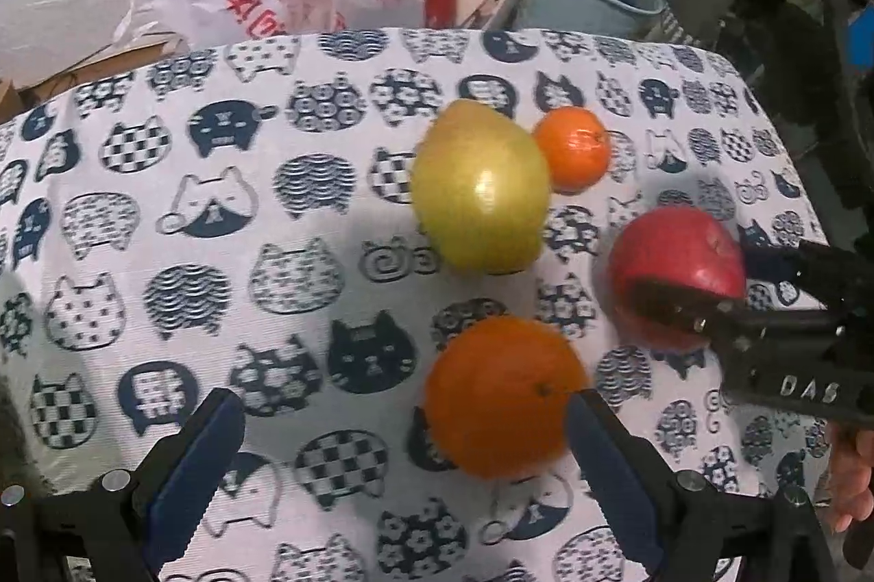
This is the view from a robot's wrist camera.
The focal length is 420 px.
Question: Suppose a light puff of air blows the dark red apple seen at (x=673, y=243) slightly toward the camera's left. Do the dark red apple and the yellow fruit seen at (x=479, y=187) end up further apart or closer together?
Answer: Closer together

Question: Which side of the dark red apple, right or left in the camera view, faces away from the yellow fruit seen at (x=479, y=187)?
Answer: Right

